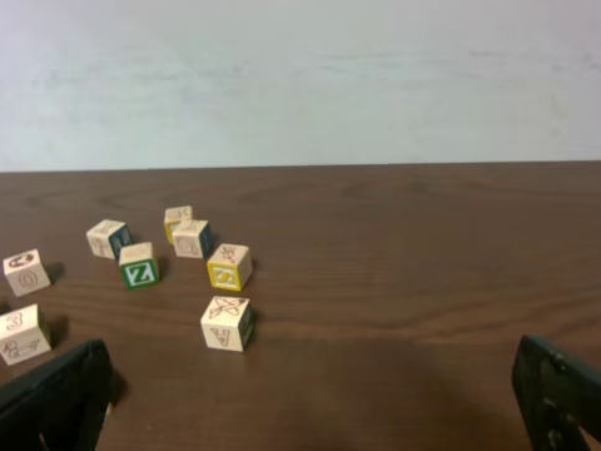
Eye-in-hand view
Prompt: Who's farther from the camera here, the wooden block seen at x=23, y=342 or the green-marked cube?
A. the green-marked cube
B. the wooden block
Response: A

